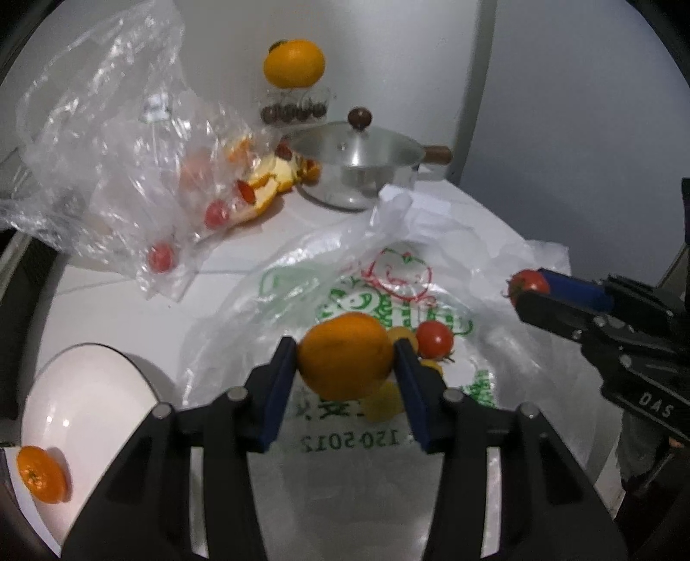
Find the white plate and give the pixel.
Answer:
(85,389)

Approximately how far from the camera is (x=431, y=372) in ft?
0.308

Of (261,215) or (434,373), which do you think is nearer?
(434,373)

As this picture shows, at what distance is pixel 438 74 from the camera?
50.7 cm

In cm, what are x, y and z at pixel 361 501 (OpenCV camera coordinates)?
(1.0, 12.4, 10.8)

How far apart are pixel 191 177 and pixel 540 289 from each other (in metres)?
0.284

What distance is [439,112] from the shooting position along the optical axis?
60.2 centimetres

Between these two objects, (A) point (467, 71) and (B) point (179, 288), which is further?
(A) point (467, 71)

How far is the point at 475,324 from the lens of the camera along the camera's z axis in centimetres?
19.3

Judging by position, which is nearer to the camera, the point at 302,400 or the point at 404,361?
the point at 404,361

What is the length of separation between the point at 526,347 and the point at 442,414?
0.508ft

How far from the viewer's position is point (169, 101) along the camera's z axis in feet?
0.535

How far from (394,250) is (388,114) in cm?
53.5

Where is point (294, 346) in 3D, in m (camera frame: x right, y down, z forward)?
(-0.022, 0.031, 0.116)

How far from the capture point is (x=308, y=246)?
0.168 metres

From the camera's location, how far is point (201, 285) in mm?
208

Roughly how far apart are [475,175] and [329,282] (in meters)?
0.480

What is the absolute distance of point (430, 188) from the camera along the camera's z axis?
36.2cm
